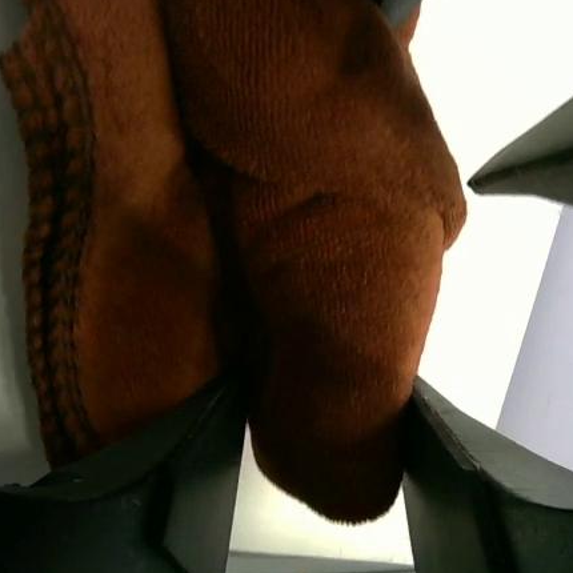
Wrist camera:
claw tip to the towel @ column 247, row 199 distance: 64 mm
